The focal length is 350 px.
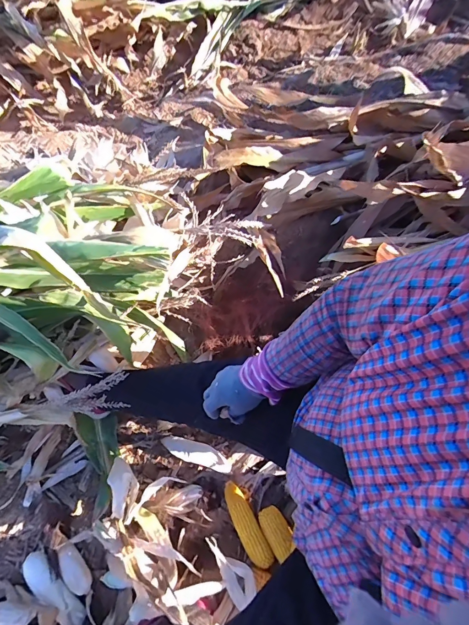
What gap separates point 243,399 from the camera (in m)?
0.604

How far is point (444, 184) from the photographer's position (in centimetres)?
89.0

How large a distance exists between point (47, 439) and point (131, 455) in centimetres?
21.2

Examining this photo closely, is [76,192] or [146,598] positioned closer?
[146,598]

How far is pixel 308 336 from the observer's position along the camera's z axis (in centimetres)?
50.0

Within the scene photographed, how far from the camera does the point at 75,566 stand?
77.6cm

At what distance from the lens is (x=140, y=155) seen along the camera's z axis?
45.08 inches

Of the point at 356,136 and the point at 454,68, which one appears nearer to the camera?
the point at 356,136

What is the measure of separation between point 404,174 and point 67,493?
4.148 ft

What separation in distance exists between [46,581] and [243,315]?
2.456 ft

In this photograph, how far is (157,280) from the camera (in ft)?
2.873

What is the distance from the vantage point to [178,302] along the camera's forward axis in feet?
3.051

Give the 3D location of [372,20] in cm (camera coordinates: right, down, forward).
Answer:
(61.0, -129.2, 153.4)

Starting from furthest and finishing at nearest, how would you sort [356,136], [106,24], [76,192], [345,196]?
1. [106,24]
2. [356,136]
3. [345,196]
4. [76,192]

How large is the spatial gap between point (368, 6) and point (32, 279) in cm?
179.9

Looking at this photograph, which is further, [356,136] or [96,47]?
[96,47]

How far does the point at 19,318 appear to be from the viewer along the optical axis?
2.476 feet

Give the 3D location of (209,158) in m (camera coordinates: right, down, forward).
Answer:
(-0.089, -0.552, 1.241)

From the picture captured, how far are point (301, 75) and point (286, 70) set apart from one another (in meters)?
0.100

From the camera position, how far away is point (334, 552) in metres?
0.361

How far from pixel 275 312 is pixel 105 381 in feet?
1.580

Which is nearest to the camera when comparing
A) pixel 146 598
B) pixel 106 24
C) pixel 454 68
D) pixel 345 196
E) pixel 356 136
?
pixel 146 598

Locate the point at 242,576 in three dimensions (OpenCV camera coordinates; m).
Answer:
(0.017, 0.564, 0.742)
